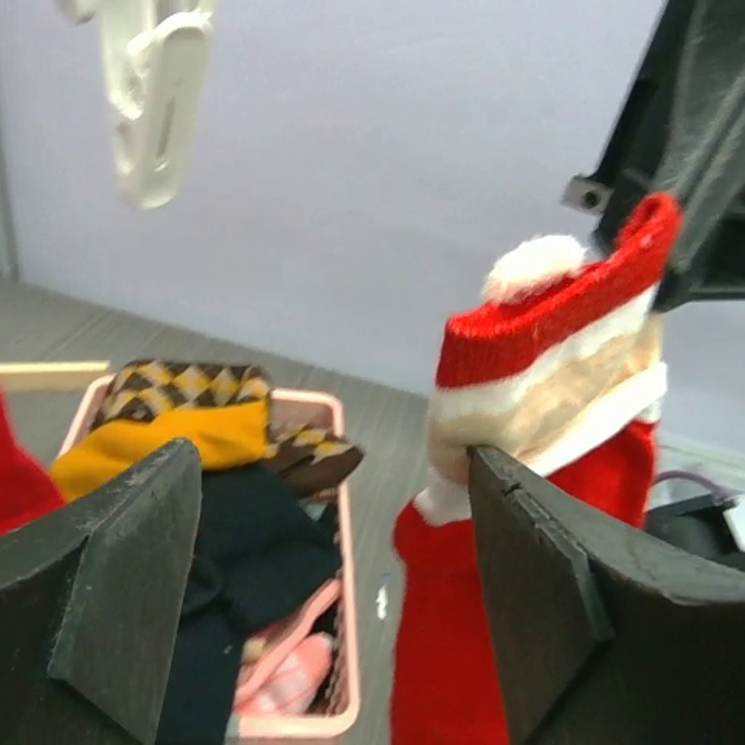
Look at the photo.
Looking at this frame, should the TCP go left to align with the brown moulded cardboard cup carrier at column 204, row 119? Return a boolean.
I can't see the brown moulded cardboard cup carrier here.
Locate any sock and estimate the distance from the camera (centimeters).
column 540, row 357, 13.0 centimeters
